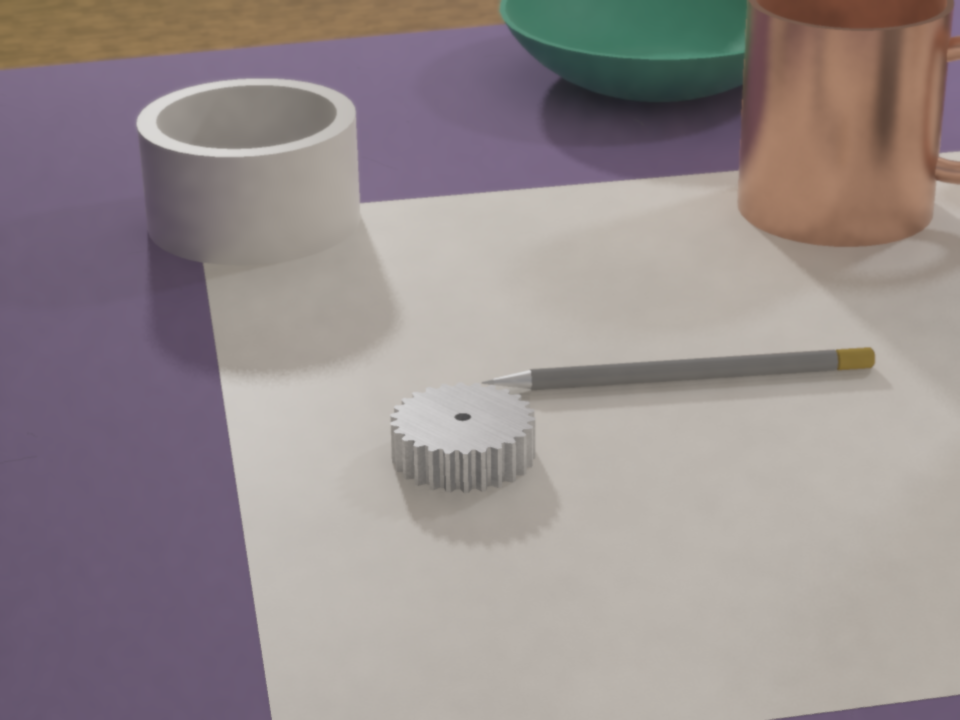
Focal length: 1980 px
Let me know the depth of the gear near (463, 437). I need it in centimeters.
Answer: around 65.8 cm
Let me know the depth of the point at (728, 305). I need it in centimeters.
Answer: around 77.6 cm
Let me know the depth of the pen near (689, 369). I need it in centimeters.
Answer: around 71.7 cm
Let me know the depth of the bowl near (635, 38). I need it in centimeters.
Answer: around 104.7 cm
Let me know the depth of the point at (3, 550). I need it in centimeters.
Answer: around 62.9 cm
